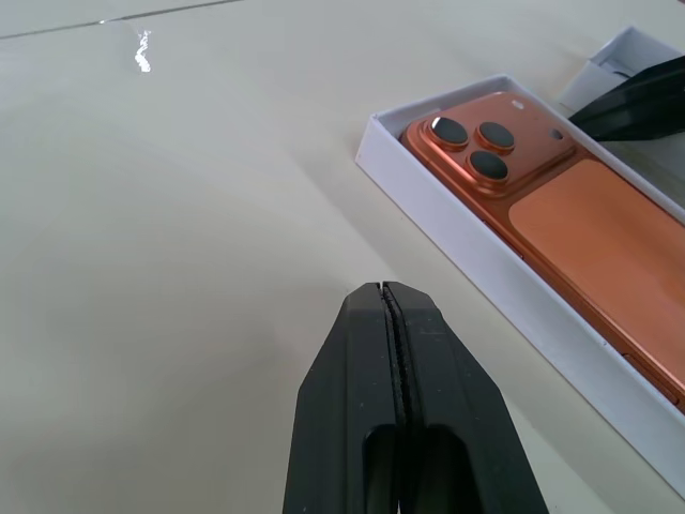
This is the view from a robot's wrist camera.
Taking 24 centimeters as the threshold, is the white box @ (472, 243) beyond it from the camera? No.
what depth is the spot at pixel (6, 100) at 13.5 centimeters, roughly.
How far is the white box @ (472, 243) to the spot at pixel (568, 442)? Straight line: 6.2 centimeters.
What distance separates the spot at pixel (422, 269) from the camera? 13.8 centimeters from the camera.
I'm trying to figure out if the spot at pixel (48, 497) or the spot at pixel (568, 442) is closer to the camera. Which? The spot at pixel (48, 497) sits closer.
